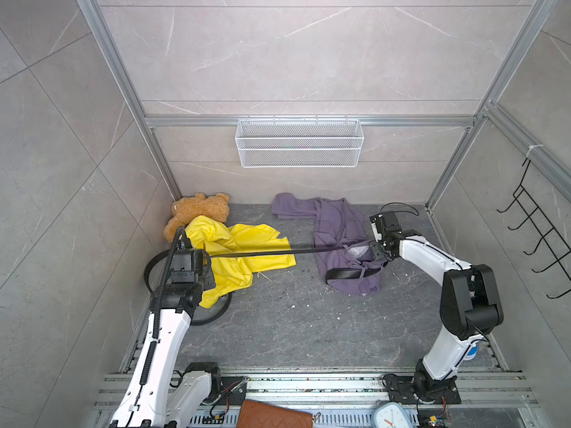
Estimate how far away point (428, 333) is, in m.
0.86
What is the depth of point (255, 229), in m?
1.13
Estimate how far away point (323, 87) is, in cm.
85.6
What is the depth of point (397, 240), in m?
0.69
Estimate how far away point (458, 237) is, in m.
1.09
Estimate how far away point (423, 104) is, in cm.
90.3
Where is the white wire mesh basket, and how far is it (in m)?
(266, 148), 0.951 m
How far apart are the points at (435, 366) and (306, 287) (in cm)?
46.4
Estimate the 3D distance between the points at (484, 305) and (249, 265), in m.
0.75
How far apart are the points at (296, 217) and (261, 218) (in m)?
0.16
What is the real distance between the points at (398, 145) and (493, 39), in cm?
39.0
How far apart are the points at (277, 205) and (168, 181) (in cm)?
47.7
